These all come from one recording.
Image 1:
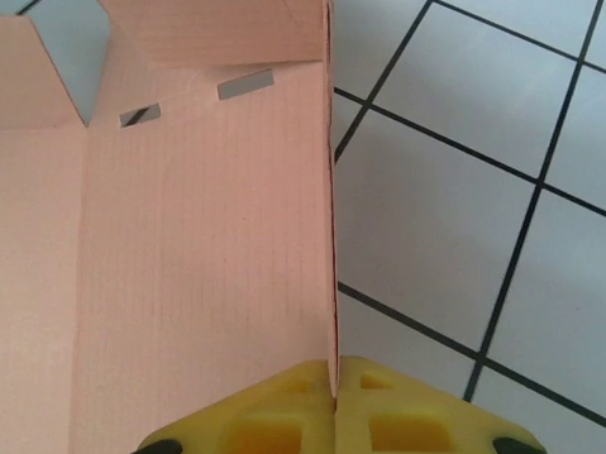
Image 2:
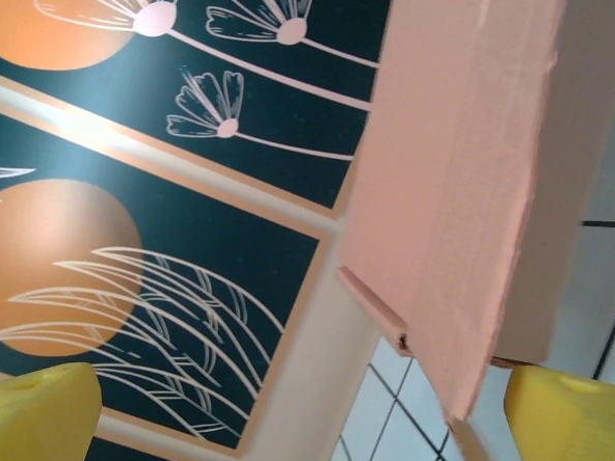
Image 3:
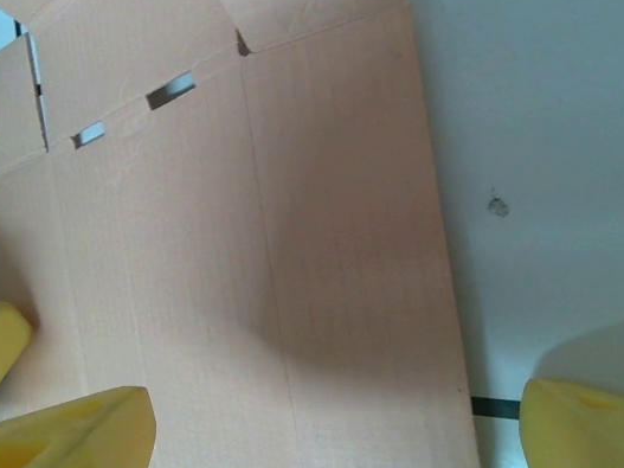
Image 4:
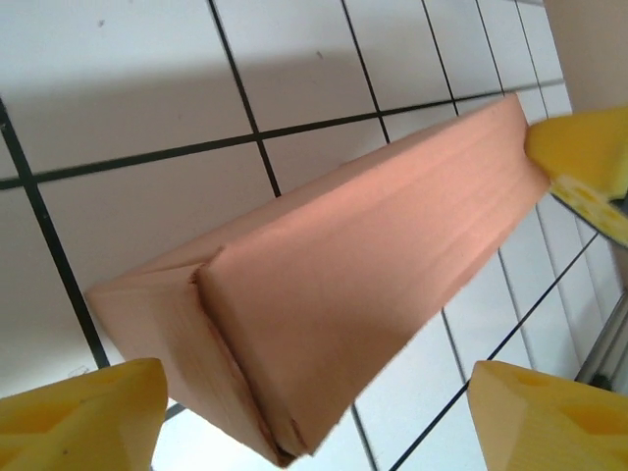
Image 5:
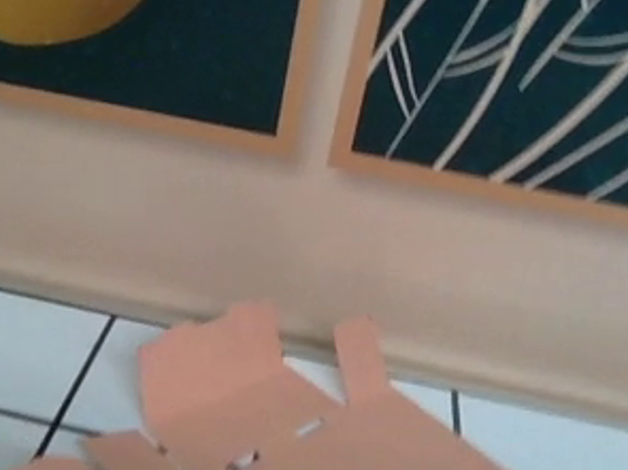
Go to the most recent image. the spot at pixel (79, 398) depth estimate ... 42 centimetres.
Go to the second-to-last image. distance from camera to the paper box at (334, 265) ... 9 centimetres.
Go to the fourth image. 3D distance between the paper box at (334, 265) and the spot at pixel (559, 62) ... 57 centimetres.
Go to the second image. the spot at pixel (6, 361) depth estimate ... 51 centimetres.
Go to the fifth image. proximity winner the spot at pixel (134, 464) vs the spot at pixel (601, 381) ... The spot at pixel (134, 464).
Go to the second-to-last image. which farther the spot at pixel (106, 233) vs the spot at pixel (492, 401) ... The spot at pixel (106, 233).
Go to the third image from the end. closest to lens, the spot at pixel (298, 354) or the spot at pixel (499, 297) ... The spot at pixel (499, 297).
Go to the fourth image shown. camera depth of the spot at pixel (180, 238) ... 17 centimetres.
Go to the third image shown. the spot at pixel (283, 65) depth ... 12 centimetres.
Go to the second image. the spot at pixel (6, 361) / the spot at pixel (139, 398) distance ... 17 centimetres.
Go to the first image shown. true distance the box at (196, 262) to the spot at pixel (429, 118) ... 18 centimetres.
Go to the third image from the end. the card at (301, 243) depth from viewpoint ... 12 centimetres.
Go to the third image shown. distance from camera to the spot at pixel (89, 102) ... 16 centimetres.
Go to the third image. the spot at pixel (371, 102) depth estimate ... 10 centimetres.
